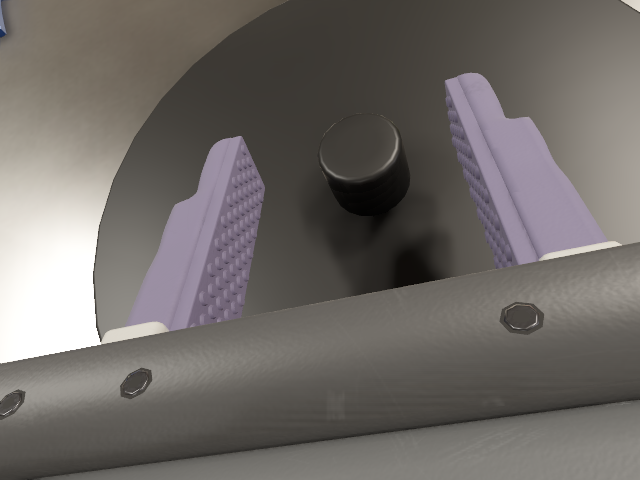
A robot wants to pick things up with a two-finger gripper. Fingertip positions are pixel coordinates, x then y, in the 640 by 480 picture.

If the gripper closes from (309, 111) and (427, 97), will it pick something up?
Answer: No

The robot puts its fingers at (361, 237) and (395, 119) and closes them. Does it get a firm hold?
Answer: Yes

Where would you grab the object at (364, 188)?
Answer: [[301, 200], [438, 149]]

